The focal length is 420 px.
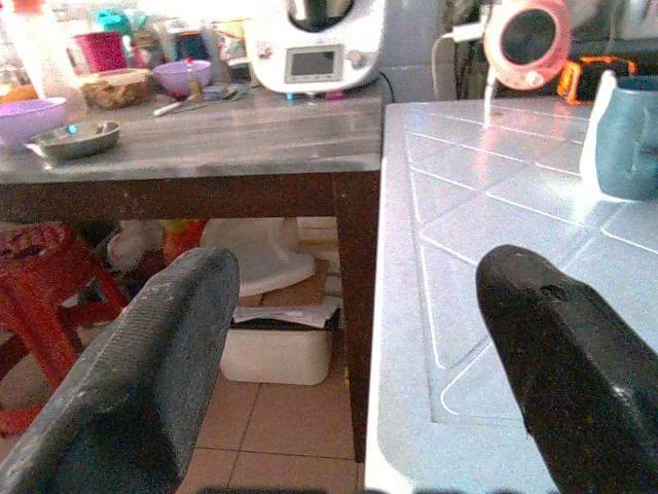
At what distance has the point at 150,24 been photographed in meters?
1.052

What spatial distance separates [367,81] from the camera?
33.47 inches

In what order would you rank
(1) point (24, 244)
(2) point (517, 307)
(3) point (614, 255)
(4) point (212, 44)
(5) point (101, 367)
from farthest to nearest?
(4) point (212, 44) > (1) point (24, 244) > (3) point (614, 255) > (2) point (517, 307) > (5) point (101, 367)

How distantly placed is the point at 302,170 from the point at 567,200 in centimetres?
29.4

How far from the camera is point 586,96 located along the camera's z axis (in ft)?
2.129

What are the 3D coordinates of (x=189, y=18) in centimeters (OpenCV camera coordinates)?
(-36.1, -58.0, 104.4)

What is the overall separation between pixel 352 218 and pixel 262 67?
0.448 meters

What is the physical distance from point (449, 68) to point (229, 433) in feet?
3.003

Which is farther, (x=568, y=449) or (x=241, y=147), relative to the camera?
(x=241, y=147)

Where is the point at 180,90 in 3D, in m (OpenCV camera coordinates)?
(-0.337, -0.350, 0.920)

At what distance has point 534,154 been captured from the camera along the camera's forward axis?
477mm

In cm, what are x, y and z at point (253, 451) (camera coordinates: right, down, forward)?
(-16.7, 42.8, 87.9)

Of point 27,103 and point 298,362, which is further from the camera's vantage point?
point 298,362

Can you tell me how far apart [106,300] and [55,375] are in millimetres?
257

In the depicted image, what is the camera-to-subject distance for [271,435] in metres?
0.902

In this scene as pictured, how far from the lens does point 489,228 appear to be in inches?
13.18

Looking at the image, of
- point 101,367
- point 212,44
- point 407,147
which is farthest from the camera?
point 212,44

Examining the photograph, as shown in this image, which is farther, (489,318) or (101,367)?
(489,318)

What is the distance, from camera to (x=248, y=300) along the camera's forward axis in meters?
0.927

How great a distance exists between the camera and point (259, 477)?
837 mm

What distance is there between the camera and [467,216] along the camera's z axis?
0.356 metres

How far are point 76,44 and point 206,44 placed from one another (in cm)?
28.8

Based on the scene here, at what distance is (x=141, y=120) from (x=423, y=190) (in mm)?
611
